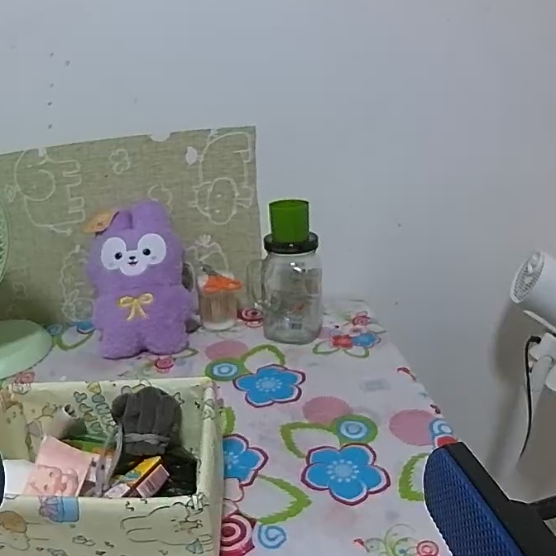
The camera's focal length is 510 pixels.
If the image were spun half a turn in its own plane, would the purple plush toy lie to the right or left of the green lid?
Right.
Suppose each object is pasted where the other one was. Is the green lid now to the right or left of the purple plush toy?
Left.
